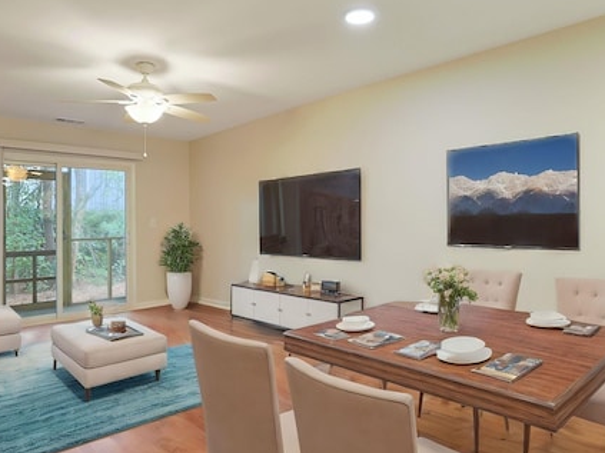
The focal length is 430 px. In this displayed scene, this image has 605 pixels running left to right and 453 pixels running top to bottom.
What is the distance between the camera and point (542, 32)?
127 inches

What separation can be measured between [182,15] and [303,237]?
290 cm

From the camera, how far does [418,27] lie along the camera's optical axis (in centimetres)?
310

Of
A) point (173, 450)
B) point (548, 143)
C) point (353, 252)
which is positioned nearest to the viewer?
point (173, 450)

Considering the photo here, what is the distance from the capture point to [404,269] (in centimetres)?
417

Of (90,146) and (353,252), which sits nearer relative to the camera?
(353,252)

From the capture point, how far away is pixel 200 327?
4.80ft

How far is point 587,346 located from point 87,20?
3.41 meters

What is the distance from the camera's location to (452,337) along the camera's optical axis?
1.88 meters

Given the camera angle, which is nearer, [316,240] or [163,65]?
[163,65]

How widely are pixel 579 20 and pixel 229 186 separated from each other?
14.9 feet

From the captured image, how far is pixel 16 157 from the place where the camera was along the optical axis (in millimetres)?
5523

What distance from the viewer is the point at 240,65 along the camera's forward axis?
376 centimetres

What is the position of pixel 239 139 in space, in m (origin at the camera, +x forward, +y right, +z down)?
(6.11, -0.90, -1.24)

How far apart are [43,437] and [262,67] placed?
3196 mm

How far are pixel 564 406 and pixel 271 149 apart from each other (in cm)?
474

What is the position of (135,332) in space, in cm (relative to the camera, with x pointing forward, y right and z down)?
(354, -137, 86)

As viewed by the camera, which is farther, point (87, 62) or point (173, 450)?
point (87, 62)

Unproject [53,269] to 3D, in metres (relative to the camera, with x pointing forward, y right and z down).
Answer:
(5.82, -3.36, 0.57)

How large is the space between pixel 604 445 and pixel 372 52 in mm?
3086

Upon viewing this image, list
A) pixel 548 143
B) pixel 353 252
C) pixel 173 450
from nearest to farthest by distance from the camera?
1. pixel 173 450
2. pixel 548 143
3. pixel 353 252

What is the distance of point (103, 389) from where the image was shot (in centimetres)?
337

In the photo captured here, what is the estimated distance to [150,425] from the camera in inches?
111
